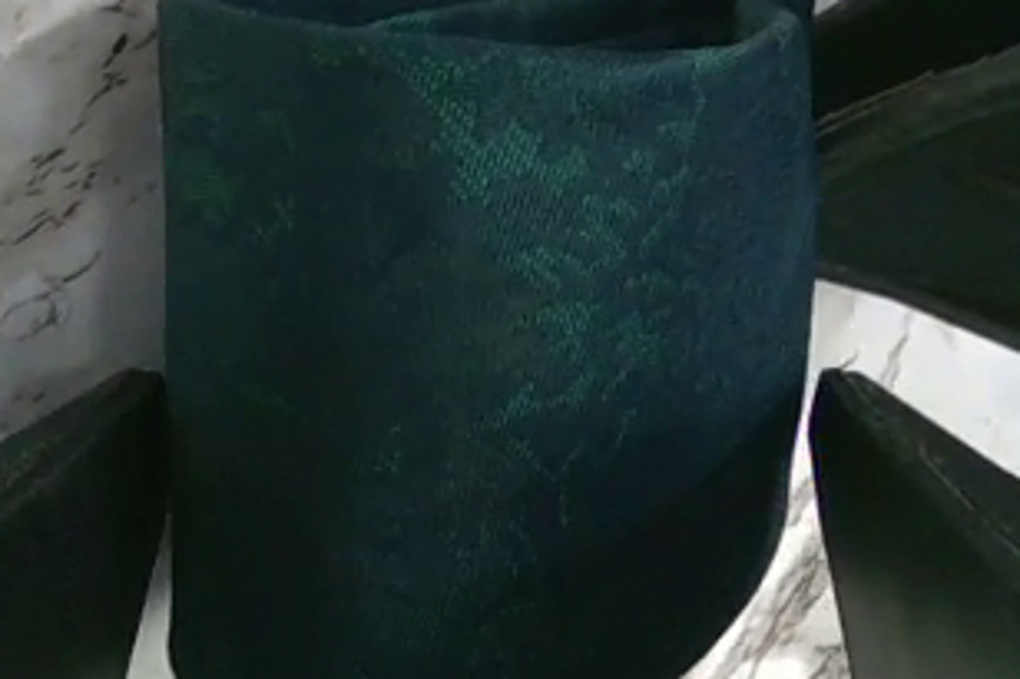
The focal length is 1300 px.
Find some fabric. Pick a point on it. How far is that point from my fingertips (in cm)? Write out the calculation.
Where the fingertips would meet: pixel (488, 402), depth: about 14.9 cm
Fabric: pixel (495, 180), depth: about 11.8 cm
Forward = object depth - fingertip depth = 11.8 - 14.9 = -3.1 cm
Right of the fingertips: about 0.2 cm
Down from the fingertips: about -2.4 cm
Total distance = sqrt(forward^2 + right^2 + down^2) = sqrt((-3.1)^2 + 0.2^2 + (-2.4)^2) = 3.9 cm
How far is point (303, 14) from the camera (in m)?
0.151
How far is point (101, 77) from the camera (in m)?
0.145
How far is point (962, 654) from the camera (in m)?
0.098
